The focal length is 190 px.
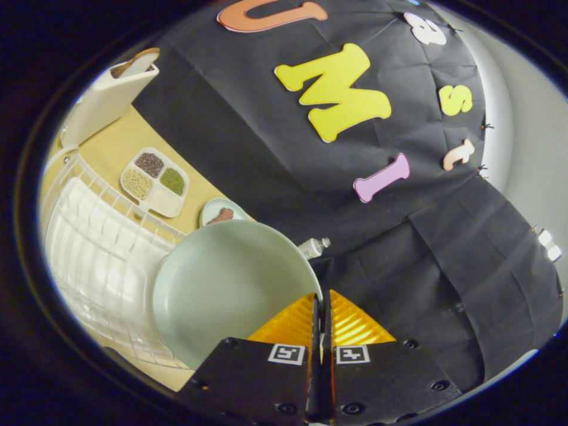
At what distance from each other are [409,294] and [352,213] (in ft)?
1.814

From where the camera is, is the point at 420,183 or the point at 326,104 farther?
the point at 420,183

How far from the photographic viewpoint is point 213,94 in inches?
16.27

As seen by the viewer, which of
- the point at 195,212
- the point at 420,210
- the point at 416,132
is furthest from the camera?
the point at 420,210

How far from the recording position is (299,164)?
0.641 meters

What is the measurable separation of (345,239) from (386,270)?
0.300 m

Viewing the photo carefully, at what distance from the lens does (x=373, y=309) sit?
75.6 centimetres

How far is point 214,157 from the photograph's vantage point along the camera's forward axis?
1.875 feet

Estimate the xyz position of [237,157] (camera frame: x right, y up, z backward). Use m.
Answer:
(-0.159, 0.206, -0.587)

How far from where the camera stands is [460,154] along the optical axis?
24.72 inches

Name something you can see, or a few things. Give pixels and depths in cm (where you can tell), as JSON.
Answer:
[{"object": "small pale dish", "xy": [223, 210], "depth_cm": 53.7}, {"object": "white toaster", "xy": [109, 97]}, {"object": "white four-compartment tray", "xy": [155, 180]}, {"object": "pale green plate", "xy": [225, 284]}, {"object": "small white tube", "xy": [313, 246], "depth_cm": 52.8}, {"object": "white wire dish rack", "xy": [100, 249]}]

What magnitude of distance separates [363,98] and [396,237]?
82.7 centimetres

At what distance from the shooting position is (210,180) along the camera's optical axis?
0.632 m

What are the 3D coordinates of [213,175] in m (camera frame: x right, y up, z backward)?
(-0.249, 0.147, -0.620)

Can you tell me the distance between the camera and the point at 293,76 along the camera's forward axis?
0.406 m

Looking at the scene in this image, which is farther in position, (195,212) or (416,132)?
(416,132)

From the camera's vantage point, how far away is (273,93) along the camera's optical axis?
44.7cm

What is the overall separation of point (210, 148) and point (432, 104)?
0.852 m
